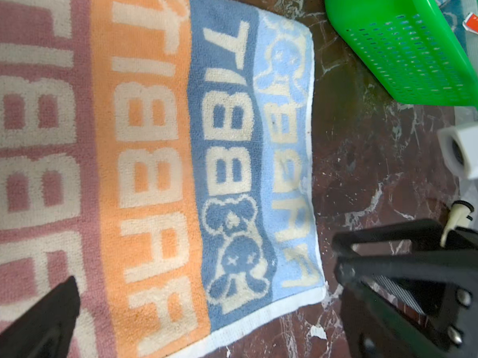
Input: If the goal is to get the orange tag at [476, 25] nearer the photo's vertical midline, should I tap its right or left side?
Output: right
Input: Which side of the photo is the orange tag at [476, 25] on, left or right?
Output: right
